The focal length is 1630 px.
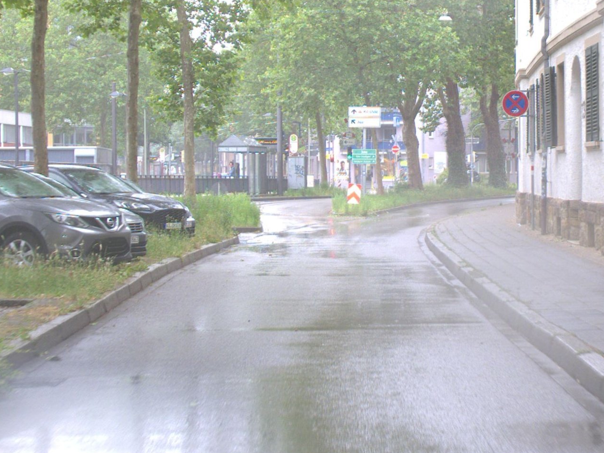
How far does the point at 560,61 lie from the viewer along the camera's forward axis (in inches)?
1263

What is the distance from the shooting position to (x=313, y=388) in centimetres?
1198

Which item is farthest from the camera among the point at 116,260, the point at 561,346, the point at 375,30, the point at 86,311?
the point at 375,30

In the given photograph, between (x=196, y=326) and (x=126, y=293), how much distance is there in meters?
2.52

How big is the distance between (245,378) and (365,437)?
123 inches

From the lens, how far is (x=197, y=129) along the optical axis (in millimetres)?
47799

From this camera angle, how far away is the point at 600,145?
89.0 ft

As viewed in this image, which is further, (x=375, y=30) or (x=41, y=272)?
(x=375, y=30)

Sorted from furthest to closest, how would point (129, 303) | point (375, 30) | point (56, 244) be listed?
point (375, 30) → point (56, 244) → point (129, 303)

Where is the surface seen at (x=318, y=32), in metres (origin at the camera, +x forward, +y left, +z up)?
(71.52, -0.72, 8.49)

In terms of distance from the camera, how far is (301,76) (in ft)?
240

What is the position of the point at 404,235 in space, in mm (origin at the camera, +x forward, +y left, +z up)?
(68677, -4340, -362)

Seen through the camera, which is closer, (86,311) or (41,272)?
(86,311)

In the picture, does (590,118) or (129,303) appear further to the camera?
(590,118)

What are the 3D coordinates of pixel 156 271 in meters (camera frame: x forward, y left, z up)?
(22.21, 1.98, -0.61)

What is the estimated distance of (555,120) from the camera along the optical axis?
3531cm

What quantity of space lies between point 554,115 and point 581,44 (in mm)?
6026

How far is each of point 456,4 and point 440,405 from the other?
62.1m

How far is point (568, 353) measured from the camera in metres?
13.0

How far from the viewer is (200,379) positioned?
1284cm

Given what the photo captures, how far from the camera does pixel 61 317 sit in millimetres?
16503

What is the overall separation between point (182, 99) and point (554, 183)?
49.9 feet

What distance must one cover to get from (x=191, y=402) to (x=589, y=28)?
17841 millimetres
